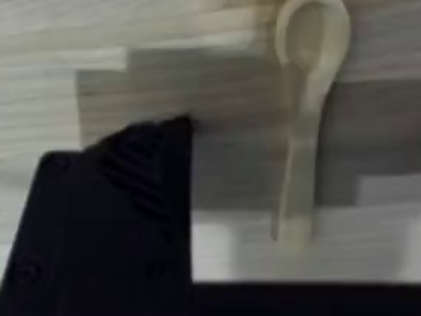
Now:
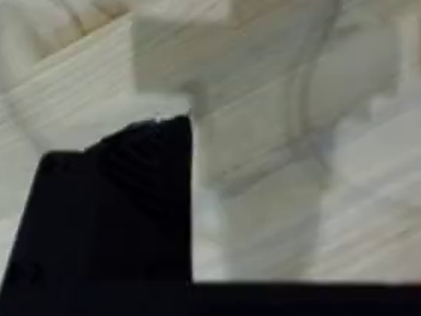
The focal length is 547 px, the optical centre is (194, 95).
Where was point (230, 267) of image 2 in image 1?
out of view
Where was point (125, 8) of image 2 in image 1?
out of view
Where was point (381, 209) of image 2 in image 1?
out of view
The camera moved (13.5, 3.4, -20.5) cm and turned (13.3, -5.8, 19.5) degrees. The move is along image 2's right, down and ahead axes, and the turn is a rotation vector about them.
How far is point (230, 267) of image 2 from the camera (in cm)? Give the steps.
Match in image 1: out of view, so can't triangulate
Estimated depth ≈ 43.4 cm
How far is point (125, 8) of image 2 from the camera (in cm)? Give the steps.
Match in image 1: out of view, so can't triangulate
Estimated depth ≈ 38.6 cm
